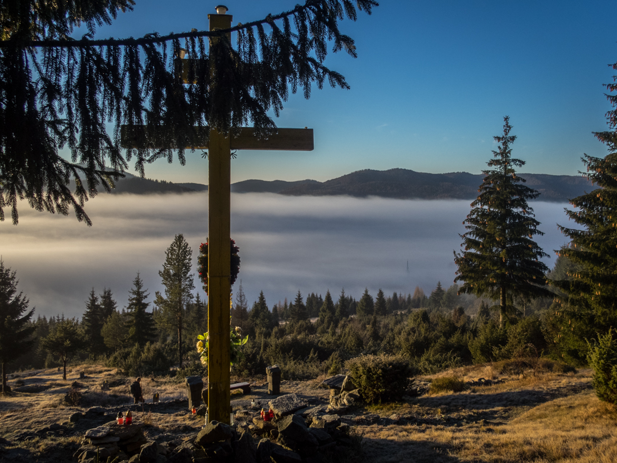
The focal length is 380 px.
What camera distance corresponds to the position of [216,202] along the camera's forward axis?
16.8 feet

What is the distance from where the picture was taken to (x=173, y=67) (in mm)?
3091

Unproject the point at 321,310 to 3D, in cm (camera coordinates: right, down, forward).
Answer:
(164, 979, 4691)

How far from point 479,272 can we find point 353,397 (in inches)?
641

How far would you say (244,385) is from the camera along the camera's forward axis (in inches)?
419

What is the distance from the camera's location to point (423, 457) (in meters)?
4.70

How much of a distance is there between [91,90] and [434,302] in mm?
80429

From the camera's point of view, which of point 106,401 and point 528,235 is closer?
point 106,401

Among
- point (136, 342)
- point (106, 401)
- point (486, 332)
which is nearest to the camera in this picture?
point (106, 401)

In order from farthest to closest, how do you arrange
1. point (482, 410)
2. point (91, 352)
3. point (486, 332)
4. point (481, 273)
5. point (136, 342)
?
point (91, 352) > point (136, 342) > point (481, 273) > point (486, 332) > point (482, 410)

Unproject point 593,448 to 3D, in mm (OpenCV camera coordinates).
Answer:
(3301, 2516, 4276)

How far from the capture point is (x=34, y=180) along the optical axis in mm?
2935

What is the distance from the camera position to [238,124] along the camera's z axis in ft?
10.8

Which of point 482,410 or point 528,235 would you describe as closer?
point 482,410

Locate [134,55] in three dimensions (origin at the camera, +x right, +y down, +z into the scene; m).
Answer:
(-1.37, -1.39, 3.03)

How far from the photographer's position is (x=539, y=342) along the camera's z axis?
678 inches

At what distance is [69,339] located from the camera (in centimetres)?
2426

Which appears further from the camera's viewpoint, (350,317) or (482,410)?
(350,317)

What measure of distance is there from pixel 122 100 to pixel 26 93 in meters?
0.60

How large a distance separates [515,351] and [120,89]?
648 inches

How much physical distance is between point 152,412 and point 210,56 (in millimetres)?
7990

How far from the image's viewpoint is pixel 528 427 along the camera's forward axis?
5865 mm

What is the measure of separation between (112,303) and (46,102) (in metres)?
43.0
